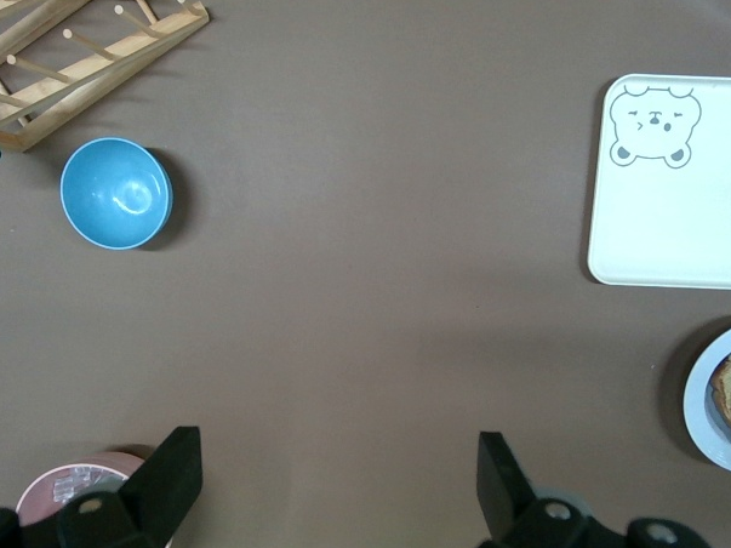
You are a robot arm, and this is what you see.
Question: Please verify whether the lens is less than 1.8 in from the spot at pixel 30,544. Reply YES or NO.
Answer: NO

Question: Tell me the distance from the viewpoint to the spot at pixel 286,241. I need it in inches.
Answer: 24.8 in

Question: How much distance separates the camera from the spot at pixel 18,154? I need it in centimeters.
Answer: 62.5 cm

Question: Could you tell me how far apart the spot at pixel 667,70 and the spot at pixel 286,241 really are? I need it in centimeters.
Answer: 53.4 cm

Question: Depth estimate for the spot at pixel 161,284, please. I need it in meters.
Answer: 0.642 m

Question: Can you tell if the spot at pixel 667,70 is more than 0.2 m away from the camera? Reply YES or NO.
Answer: YES

